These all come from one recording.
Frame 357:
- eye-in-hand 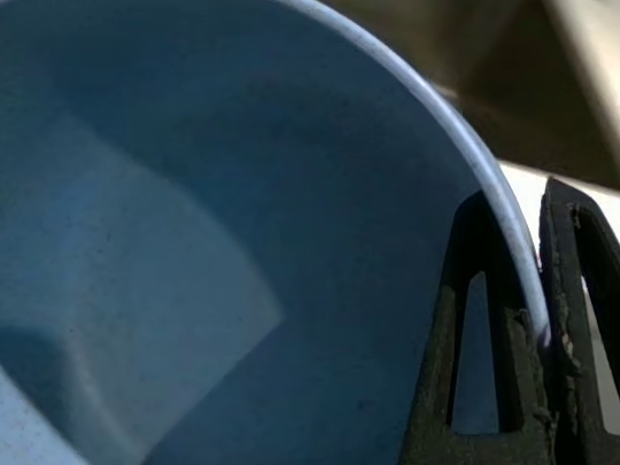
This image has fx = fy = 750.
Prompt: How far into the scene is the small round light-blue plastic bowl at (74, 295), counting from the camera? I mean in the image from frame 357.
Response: around 0.185 metres

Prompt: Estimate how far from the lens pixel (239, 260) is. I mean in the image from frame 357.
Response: around 0.181 metres

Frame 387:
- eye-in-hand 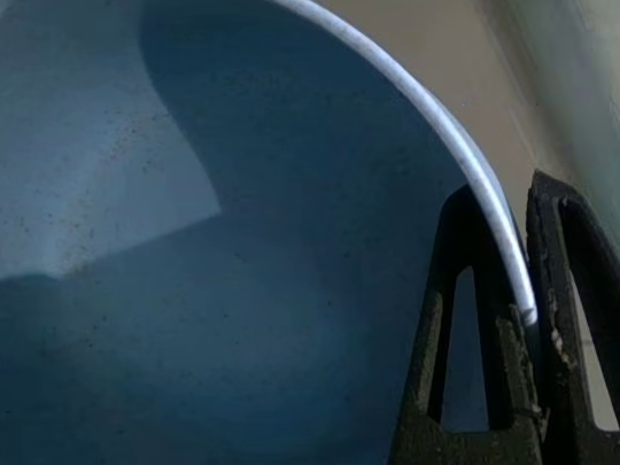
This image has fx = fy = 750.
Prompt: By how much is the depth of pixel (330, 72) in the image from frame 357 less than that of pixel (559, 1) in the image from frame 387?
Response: 0.053 metres

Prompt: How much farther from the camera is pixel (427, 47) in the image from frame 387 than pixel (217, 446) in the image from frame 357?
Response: 0.072 metres

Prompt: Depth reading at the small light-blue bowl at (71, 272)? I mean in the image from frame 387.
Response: around 0.185 metres

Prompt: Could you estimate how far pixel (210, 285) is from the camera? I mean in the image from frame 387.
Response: around 0.182 metres

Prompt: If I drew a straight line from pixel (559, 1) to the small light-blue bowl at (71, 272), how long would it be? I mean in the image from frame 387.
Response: around 0.146 metres

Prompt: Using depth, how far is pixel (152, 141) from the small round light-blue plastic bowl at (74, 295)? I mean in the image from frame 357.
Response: around 0.041 metres

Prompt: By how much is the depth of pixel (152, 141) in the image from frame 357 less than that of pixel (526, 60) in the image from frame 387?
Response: 0.060 metres

